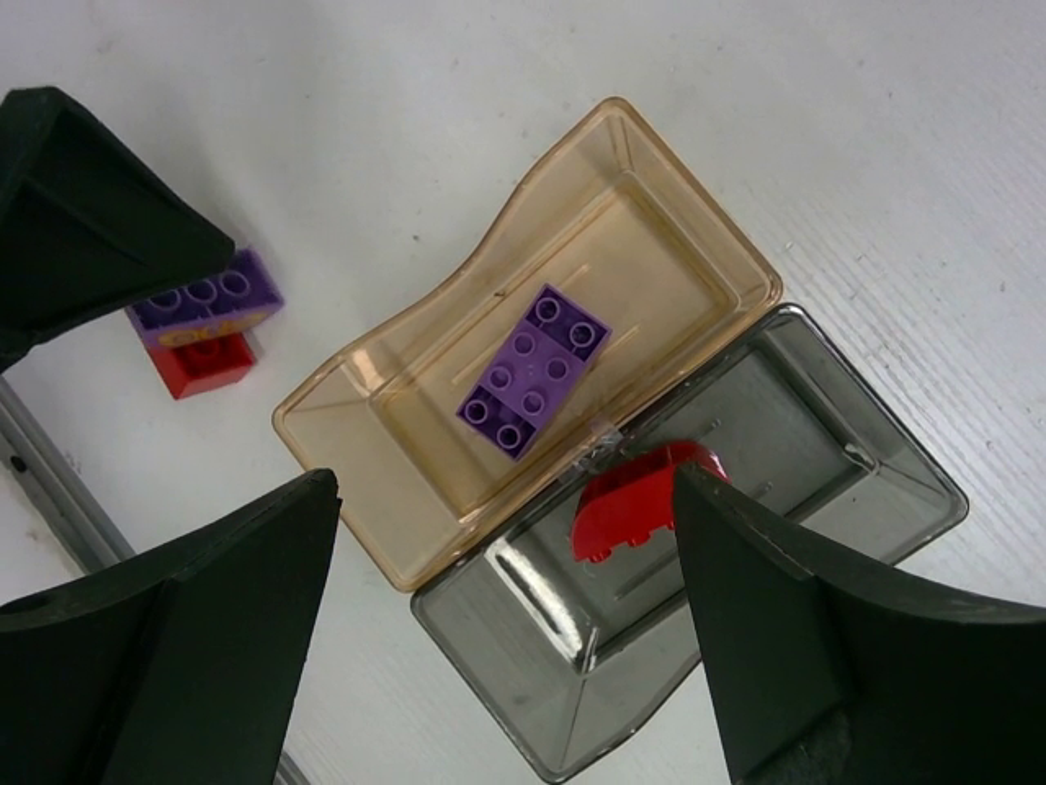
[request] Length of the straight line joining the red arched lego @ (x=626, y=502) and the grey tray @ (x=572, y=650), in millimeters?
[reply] 84 mm.
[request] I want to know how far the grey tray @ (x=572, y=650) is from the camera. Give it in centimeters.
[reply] 27.3 cm.
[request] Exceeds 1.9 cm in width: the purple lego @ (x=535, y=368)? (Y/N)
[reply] Y.
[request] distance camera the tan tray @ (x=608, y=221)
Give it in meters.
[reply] 0.257 m.
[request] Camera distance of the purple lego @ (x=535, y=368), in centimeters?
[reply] 24.6 cm.
